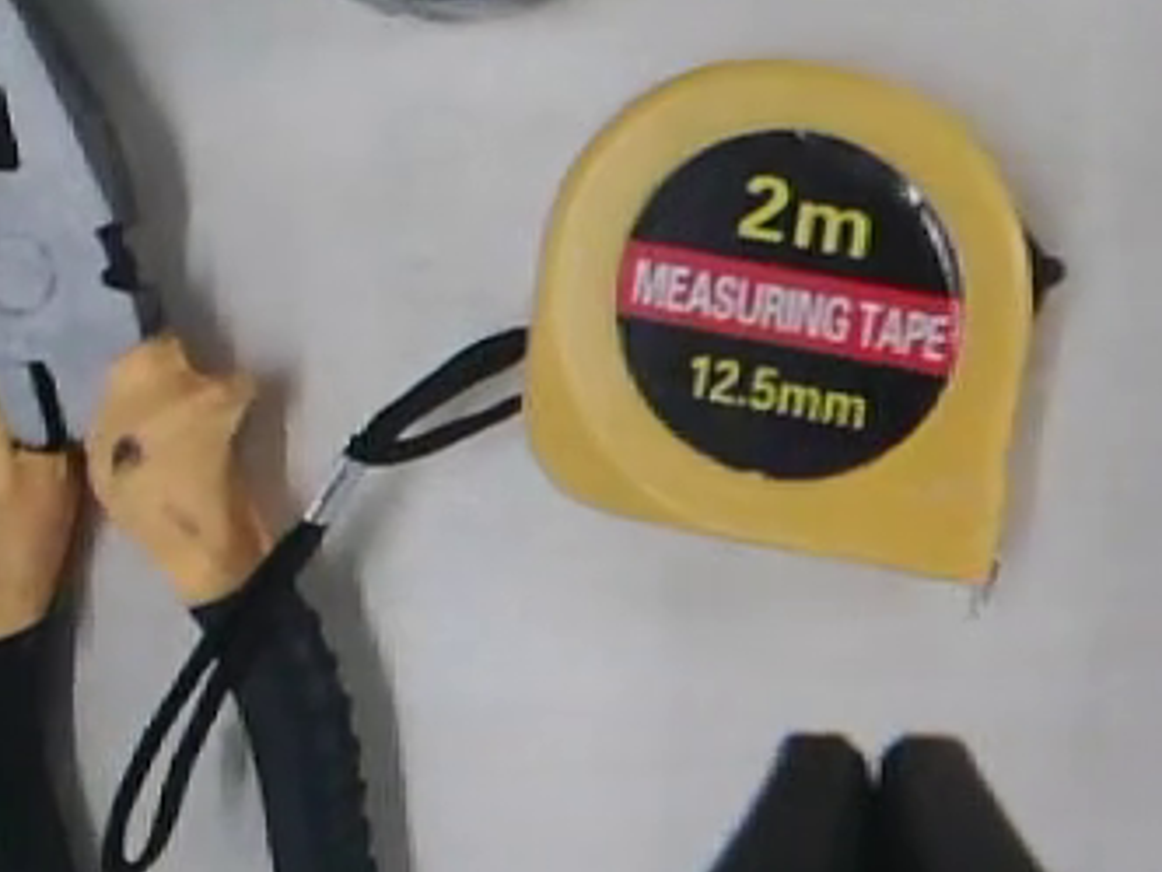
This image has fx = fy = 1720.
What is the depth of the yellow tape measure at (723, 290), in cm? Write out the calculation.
Actual span ≈ 5.6 cm
Edges: (548, 254), (1028, 355)
Span in the image = √((1028 - 548)² + (355 - 254)²) = 491 px
Depth = focal length × actual span / span in the image = 1720 × 5.6 / 491 = 19.6 cm
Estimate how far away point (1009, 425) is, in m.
0.199
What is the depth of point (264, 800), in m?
0.222
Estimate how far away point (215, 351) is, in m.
0.225
